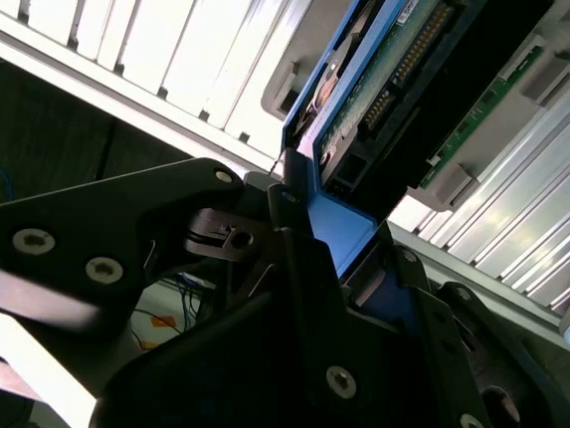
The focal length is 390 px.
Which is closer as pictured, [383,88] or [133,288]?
[133,288]

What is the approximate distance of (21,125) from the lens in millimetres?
1244

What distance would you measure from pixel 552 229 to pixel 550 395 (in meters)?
0.37

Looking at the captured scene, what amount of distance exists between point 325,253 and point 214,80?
281 mm

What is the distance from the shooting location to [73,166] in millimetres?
1303

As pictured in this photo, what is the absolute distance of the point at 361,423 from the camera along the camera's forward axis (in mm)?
64

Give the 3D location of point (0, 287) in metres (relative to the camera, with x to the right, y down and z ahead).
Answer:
(-0.047, 0.012, 0.065)

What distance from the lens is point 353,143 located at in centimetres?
12.2

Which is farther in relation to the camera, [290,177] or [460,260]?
[460,260]

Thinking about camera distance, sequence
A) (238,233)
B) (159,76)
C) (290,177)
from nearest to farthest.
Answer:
1. (238,233)
2. (290,177)
3. (159,76)

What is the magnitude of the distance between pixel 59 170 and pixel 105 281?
1.45 m

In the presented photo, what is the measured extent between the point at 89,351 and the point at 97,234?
0.02 metres

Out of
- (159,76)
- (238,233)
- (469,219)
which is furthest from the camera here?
(469,219)

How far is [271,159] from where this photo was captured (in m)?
0.37

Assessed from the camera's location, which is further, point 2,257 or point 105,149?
point 105,149

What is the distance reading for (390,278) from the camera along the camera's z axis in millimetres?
113

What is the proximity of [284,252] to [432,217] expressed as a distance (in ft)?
1.11

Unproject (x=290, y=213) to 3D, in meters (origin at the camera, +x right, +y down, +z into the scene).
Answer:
(0.002, 0.000, 0.109)

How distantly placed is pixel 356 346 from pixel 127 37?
0.33 m

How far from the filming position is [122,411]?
53 millimetres

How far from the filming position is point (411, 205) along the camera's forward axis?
387 mm

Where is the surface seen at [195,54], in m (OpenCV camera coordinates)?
(-0.074, -0.132, 0.328)

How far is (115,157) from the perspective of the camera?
127.6cm
